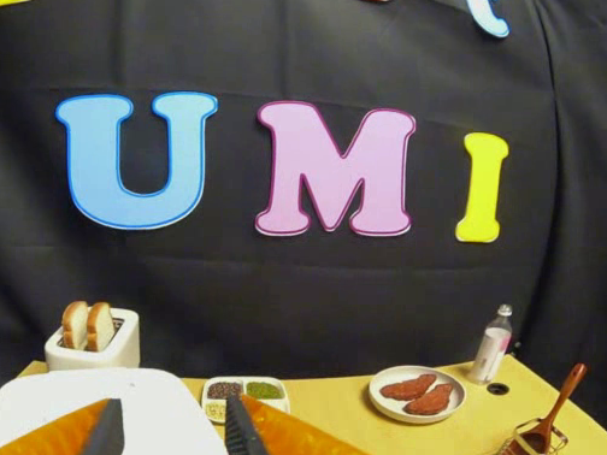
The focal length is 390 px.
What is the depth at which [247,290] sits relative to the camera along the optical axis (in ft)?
2.565

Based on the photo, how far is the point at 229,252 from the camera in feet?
2.502

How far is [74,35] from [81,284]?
61.6cm

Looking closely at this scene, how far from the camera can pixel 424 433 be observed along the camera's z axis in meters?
0.578

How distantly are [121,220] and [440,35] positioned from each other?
0.922 m

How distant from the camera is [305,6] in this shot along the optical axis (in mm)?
732

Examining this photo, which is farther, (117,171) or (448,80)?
(448,80)

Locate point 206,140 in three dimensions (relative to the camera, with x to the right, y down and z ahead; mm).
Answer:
(-184, -196, 722)

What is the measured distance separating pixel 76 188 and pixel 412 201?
721 millimetres

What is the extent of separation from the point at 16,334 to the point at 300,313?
2.115 ft

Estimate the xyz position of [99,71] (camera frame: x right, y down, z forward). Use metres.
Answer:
(-0.387, -0.368, 0.638)

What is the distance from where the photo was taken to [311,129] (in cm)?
77.1

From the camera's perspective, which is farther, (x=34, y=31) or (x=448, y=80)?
(x=448, y=80)

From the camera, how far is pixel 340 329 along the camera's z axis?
2.779 feet

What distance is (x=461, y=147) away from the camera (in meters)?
0.872

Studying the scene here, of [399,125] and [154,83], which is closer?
[154,83]

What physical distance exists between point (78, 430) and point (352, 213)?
76.0 cm

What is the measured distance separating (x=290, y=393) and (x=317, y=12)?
90.3cm

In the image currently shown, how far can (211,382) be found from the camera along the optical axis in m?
0.689

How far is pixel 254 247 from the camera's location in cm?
77.5

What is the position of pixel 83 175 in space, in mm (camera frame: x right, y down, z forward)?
(-427, -121, 662)
